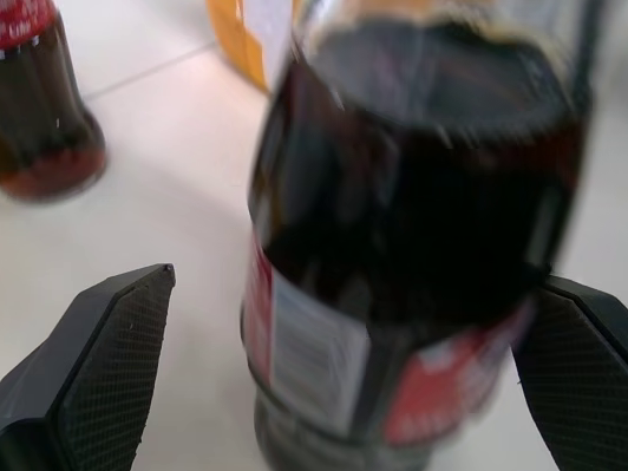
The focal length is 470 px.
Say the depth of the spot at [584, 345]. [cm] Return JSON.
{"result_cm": 7.4}
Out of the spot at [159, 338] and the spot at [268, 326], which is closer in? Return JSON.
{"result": "spot at [268, 326]"}
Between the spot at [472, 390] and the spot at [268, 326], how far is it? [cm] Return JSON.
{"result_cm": 3.5}
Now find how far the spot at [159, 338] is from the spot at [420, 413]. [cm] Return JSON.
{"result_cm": 5.2}
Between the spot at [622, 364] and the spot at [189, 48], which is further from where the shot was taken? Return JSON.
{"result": "spot at [189, 48]"}
